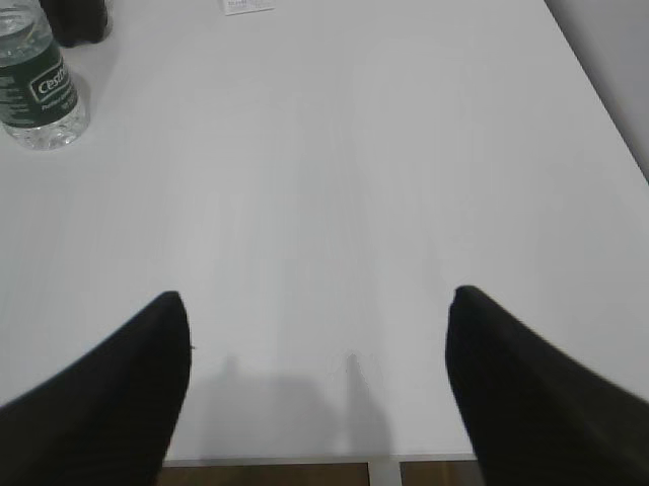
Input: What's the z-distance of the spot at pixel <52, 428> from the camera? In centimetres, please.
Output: 6.7 cm
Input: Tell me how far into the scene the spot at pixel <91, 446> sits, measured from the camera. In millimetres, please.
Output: 72 mm
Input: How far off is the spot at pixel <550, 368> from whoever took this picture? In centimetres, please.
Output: 8.3 cm
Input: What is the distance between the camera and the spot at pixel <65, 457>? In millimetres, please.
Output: 64 mm
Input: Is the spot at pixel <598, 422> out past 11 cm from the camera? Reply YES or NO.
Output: NO
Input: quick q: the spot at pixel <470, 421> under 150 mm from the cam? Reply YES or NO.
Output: YES
